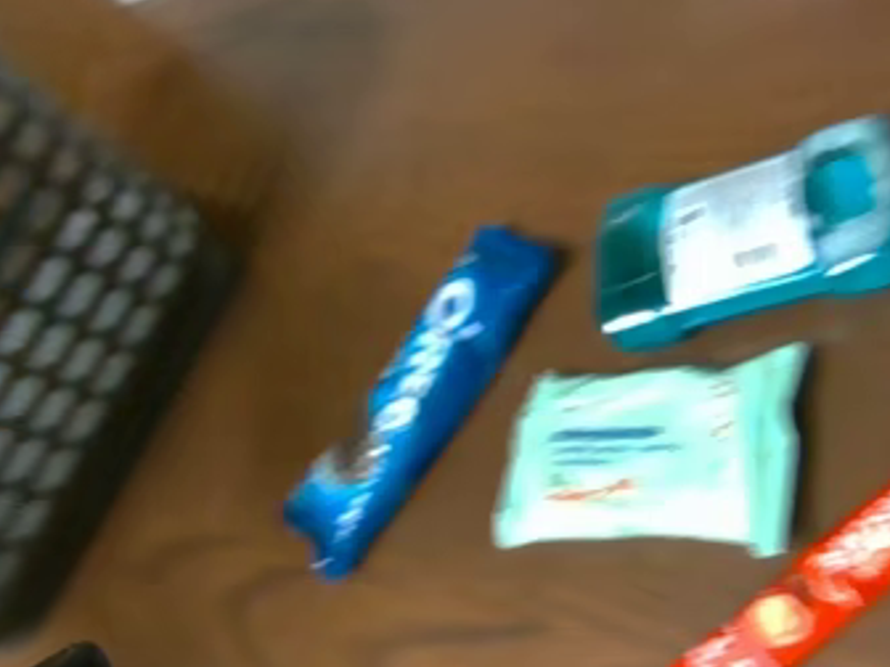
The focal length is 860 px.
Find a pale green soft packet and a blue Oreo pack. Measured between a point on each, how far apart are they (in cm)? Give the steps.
Pale green soft packet: pixel (652, 453), depth ≈ 34.8 cm
Blue Oreo pack: pixel (345, 501), depth ≈ 43.1 cm
Offset across the image ≈ 14.5 cm
Depth offset = 43.1 - 34.8 = 8.3 cm
Straight-line distance = √(offset across the image² + depth offset²) = √(14.5² + 8.3²) = 16.7 cm
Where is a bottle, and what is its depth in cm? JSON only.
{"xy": [806, 226], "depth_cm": 33.3}
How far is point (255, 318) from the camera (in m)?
0.58
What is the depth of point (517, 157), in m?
0.50
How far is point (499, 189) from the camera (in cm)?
49.6
